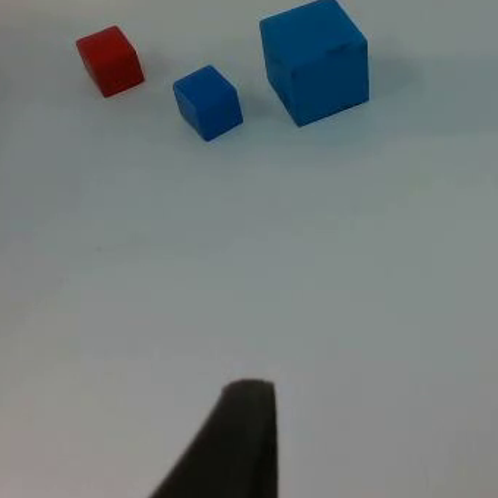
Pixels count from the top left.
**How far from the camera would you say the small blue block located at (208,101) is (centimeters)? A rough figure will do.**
I'd estimate 53 centimeters.

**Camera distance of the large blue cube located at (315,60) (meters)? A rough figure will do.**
I'd say 0.51 meters.

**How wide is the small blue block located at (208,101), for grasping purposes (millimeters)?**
Roughly 38 millimeters.

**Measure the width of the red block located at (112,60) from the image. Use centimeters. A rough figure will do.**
Around 3 centimeters across.

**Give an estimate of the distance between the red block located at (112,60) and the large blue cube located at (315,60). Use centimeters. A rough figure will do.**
Approximately 14 centimeters.

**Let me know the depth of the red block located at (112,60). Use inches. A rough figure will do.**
I'd say 22 inches.

